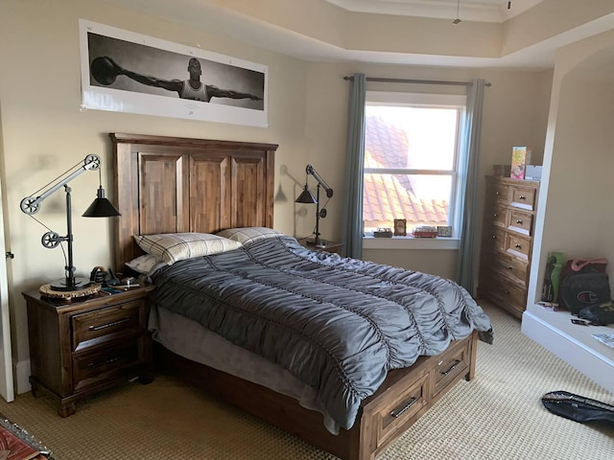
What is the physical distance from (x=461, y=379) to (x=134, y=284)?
2.15 m

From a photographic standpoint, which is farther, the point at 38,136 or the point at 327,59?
the point at 327,59

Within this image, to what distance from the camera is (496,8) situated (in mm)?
3832

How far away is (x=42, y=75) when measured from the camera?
2.62 m

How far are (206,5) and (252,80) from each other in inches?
40.2

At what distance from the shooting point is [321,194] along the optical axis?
4512 mm

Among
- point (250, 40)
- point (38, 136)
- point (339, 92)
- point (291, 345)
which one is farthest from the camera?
point (339, 92)

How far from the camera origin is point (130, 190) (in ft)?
10.1

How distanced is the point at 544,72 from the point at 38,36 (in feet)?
13.9

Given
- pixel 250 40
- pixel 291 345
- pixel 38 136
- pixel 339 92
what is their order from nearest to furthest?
pixel 291 345 → pixel 38 136 → pixel 250 40 → pixel 339 92

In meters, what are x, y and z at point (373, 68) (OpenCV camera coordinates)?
(0.63, -1.54, 4.37)

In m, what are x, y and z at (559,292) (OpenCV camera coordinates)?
(2.07, 0.51, 3.75)

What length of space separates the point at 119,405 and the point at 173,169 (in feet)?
5.28

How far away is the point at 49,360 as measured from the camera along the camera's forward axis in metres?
2.50

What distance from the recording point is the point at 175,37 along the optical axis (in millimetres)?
3246

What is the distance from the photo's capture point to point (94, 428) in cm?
238

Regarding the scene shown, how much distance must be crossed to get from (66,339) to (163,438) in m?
0.72

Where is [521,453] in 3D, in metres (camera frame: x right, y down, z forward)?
(1.06, 1.10, 2.26)

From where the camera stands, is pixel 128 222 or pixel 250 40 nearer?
pixel 128 222

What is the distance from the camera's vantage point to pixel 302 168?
4406mm

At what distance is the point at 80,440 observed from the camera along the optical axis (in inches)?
89.5

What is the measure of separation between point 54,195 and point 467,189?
3.54 metres
